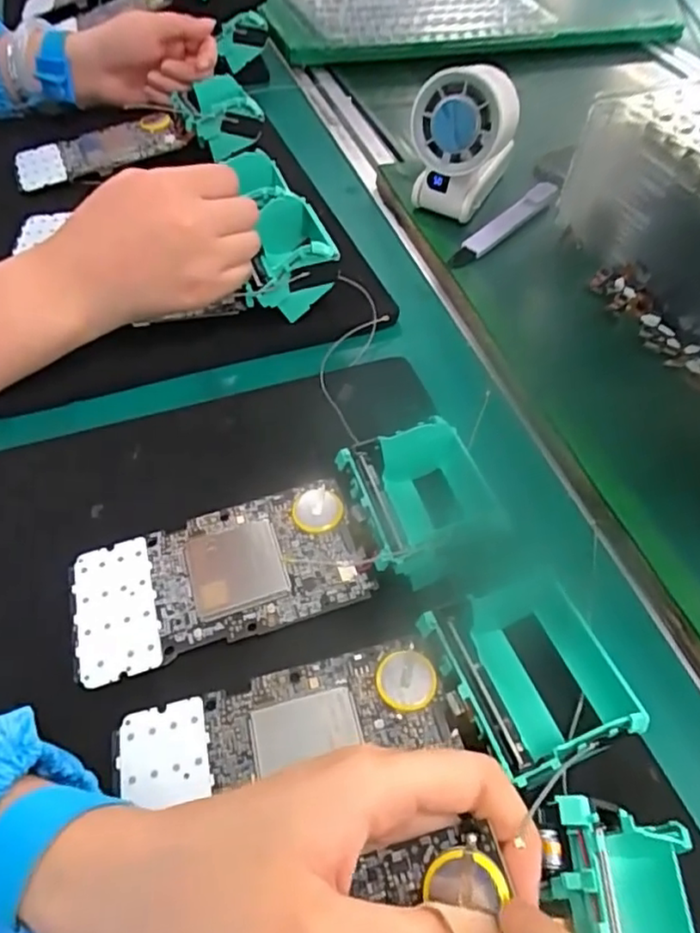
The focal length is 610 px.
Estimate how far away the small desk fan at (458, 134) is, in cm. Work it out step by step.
Edges: (480, 63), (447, 218)
True size ≈ 11.4 cm
Size in the image = sqrt((480 - 447)^2 + (218 - 63)^2) = 158 px
Distance from the camera = focal length * true size / size in the image = 610 * 11.4 / 158 = 44.0 cm
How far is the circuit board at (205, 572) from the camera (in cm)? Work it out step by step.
Edges: (72, 640), (362, 547)
True size ≈ 13.7 cm
Size in the image = sqrt((362 - 72)^2 + (640 - 547)^2) = 305 px
Distance from the camera = focal length * true size / size in the image = 610 * 13.7 / 305 = 27.4 cm
